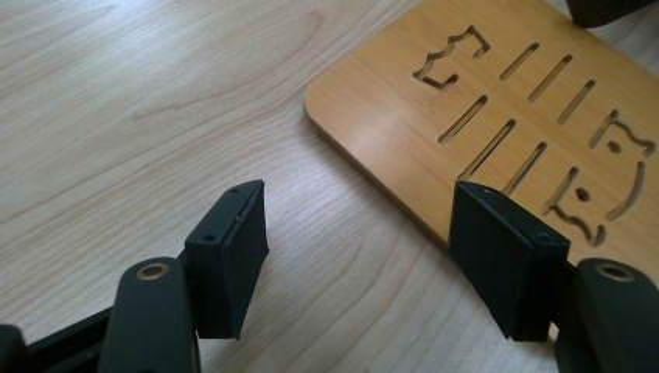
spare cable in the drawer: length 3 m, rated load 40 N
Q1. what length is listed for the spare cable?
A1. The spare cable is listed as 3 m long.

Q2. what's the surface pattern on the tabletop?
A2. The tabletop has a light wood grain pattern with streaks and curved lines.

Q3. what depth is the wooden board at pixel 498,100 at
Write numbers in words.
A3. Fifteen centimetres.

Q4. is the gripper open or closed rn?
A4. It's open.

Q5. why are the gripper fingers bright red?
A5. They're not red, they're black.

